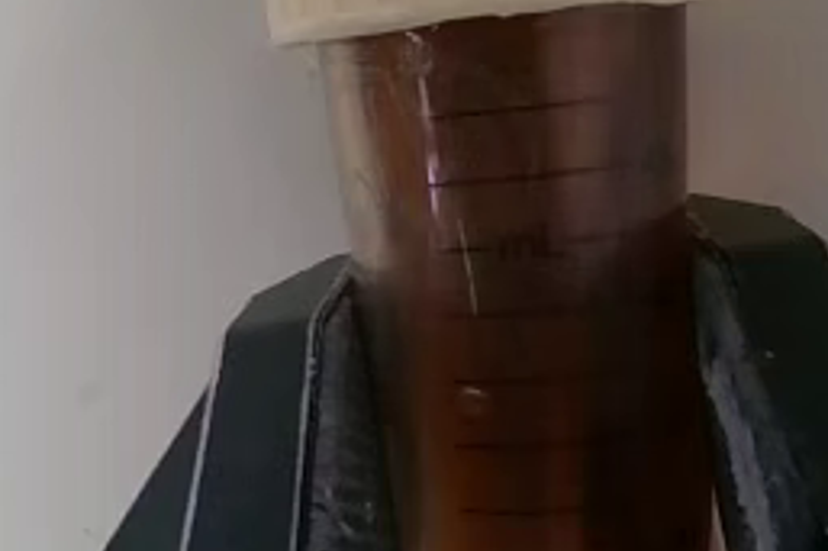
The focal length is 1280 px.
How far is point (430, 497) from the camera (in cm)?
9.1
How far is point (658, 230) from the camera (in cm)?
8.8
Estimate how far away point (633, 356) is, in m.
0.087
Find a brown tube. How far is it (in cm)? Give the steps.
Pixel: (510, 153)
Endpoints: (390, 433), (697, 393)
Span in the image = √((697 - 390)² + (433 - 393)²) = 310 px
Actual span ≈ 2.2 cm
Depth = focal length · actual span / span in the image = 1280 · 2.2 / 310 = 9.1 cm
